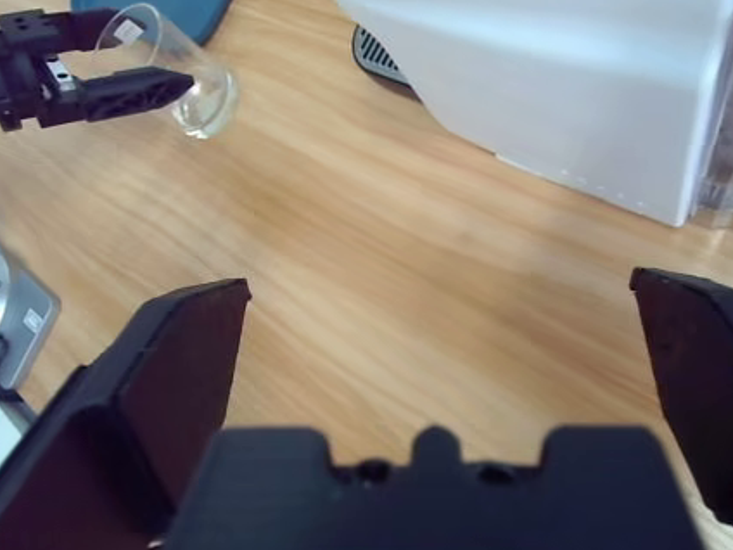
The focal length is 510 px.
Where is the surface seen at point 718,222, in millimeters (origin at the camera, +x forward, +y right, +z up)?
(259, 190, 29)

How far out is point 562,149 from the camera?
0.883 feet

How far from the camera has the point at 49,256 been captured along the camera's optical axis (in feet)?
1.813

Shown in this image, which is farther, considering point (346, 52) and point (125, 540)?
point (346, 52)

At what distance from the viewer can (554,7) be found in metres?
0.172

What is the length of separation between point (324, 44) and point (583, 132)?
0.276 m

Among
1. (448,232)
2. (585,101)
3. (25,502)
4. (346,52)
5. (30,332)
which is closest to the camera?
(25,502)

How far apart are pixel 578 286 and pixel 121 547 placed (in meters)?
0.272

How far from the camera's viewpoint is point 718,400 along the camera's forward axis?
0.080 meters

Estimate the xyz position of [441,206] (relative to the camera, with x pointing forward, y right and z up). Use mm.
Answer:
(353, 52, 47)

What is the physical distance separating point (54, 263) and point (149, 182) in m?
0.135

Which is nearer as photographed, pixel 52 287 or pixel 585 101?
pixel 585 101

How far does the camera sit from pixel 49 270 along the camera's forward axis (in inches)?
21.54

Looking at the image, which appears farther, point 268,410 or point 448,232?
point 268,410

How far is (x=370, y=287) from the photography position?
365 millimetres

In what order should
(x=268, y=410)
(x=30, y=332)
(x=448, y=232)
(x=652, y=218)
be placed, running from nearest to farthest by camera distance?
(x=652, y=218), (x=448, y=232), (x=268, y=410), (x=30, y=332)

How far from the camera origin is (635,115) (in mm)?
194

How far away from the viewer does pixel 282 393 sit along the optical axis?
1.244 ft

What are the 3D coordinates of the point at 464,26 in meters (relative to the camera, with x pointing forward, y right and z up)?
(0.215, 0.041, 0.102)

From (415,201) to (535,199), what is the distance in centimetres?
8.4

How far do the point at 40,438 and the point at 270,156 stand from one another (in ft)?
1.278

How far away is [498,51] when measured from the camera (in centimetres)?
21.5

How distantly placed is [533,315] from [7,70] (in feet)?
1.212
